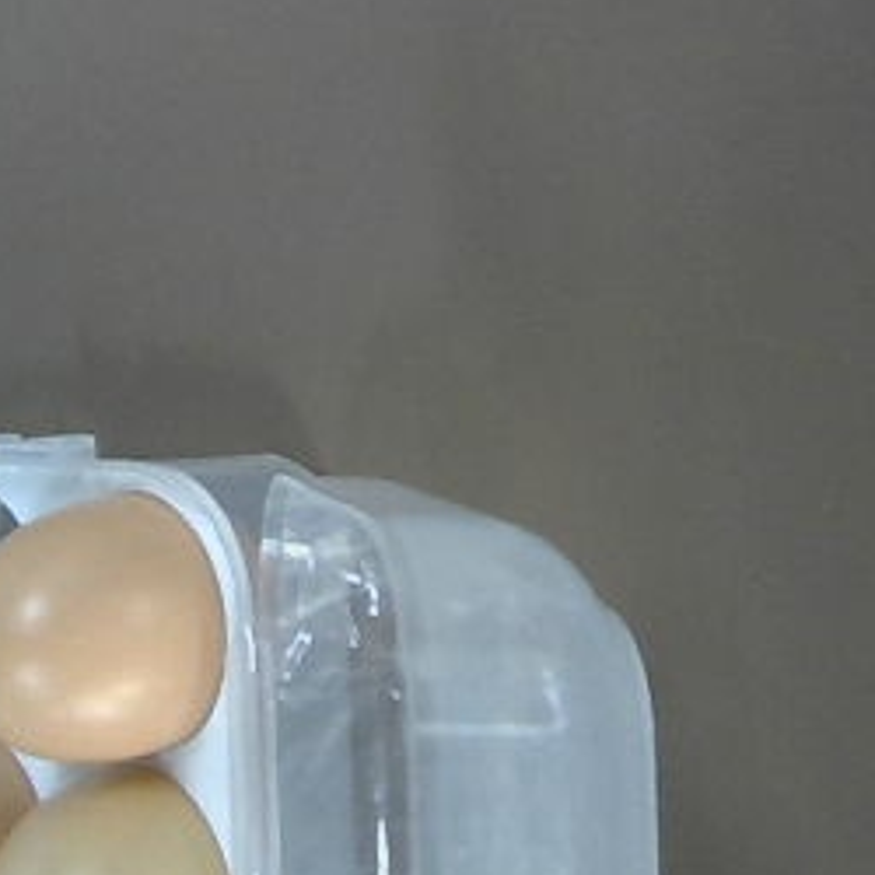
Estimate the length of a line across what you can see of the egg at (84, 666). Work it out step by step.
Real size ≈ 4.0 cm
Endpoints: (84, 505), (84, 761)
Size in the image = 761 − 505 = 256 px
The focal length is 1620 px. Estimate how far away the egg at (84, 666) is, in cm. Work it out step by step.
Depth = focal length × real size ÷ size in the image = 1620 × 4.0 ÷ 256 = 25.3 cm
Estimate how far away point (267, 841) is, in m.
0.233
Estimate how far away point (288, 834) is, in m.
0.231
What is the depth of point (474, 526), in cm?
24.4
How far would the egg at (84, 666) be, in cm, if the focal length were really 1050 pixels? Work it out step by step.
Depth = focal length × real size ÷ size in the image = 1050 × 4.0 ÷ 256 = 16.4 cm
